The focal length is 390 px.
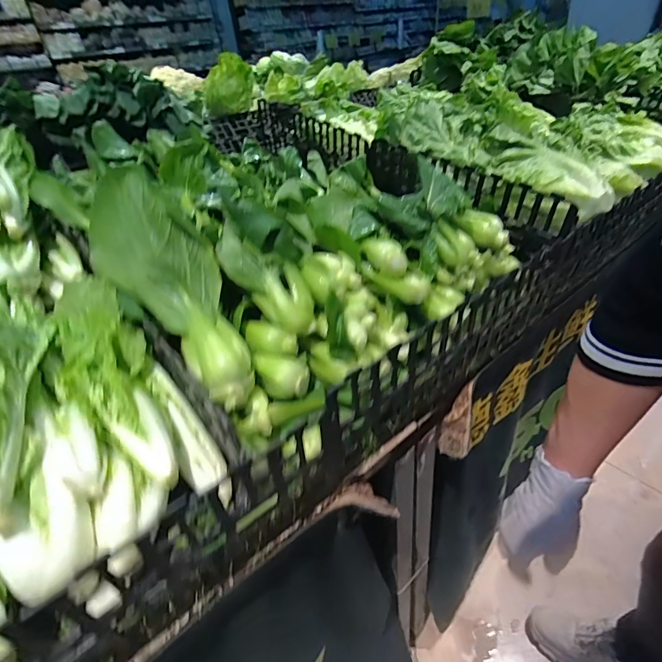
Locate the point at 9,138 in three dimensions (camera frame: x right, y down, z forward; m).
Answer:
(-0.384, -0.230, 0.479)

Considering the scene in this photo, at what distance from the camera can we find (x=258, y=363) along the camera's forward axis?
344mm

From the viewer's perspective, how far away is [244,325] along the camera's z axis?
0.37 m

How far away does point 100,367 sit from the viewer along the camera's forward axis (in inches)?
12.84

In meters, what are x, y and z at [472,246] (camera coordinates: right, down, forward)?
(0.170, -0.101, 0.467)

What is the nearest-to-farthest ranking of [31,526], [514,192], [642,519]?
[31,526] → [514,192] → [642,519]

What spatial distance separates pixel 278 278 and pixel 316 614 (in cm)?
36.4

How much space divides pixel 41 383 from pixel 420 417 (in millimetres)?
337

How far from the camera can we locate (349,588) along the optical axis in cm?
45.0

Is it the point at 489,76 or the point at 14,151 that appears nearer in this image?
the point at 14,151

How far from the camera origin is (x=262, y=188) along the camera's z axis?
23.25 inches

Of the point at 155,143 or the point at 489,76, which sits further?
the point at 489,76

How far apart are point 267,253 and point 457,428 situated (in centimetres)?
29.5

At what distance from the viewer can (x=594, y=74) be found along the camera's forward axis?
2.895 ft

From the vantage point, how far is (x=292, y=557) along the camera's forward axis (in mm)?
345

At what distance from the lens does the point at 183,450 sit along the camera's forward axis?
32.0 centimetres

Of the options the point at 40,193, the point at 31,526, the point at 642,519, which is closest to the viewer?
the point at 31,526

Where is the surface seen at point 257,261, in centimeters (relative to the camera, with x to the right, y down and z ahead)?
(-6.6, -6.3, 35.6)

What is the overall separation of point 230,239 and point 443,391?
0.874ft

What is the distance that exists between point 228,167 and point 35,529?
0.69 meters

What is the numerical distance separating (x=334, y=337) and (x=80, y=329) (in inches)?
9.34

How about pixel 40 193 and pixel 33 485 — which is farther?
pixel 40 193

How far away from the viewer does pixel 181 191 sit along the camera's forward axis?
52.5cm
